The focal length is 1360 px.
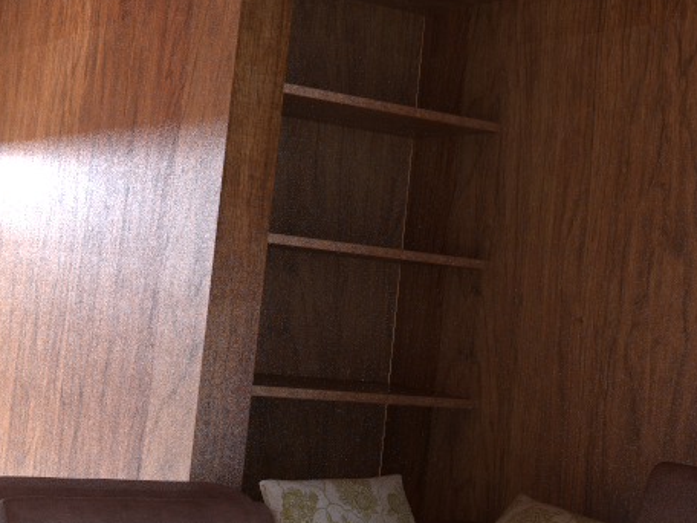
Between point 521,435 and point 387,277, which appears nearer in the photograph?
point 521,435

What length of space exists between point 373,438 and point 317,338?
360 millimetres

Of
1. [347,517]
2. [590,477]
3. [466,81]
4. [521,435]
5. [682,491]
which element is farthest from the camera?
[466,81]

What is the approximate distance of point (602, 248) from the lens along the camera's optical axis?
338cm

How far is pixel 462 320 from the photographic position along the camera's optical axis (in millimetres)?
3820

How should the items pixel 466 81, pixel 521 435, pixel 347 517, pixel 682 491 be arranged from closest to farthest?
pixel 682 491 < pixel 347 517 < pixel 521 435 < pixel 466 81

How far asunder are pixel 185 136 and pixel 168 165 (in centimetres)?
11

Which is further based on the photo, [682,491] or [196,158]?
[196,158]

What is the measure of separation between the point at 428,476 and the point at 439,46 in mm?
1251

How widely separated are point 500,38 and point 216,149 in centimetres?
94

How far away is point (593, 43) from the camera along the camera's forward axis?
11.4ft

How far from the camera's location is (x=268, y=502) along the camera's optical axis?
3.07 meters

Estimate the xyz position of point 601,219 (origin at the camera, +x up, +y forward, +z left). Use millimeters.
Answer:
(106, 3393, -621)

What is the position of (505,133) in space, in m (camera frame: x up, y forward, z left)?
(0.35, 3.74, -0.43)

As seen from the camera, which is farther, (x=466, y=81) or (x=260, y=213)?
(x=466, y=81)

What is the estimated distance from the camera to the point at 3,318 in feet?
14.9

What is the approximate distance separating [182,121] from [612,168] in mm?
1097

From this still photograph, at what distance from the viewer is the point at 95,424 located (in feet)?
12.4

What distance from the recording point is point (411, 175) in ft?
13.4

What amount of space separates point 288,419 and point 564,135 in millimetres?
1129

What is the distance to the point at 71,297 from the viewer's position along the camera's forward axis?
4.05 m

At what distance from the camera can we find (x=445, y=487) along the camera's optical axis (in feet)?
12.5

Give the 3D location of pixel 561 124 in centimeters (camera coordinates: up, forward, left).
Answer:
(36, 355, -55)
